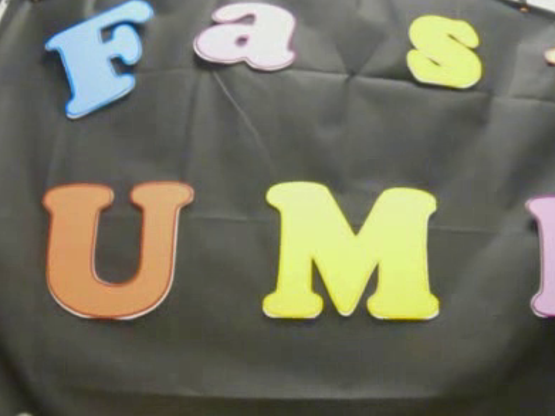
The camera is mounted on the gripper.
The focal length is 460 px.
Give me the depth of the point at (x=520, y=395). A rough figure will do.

786 mm

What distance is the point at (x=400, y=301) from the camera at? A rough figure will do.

855 mm

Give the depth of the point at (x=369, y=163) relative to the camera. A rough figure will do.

970 mm

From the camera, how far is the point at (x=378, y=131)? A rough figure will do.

994 mm

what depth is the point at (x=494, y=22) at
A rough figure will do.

1115 mm

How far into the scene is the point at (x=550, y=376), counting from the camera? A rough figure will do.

799 mm

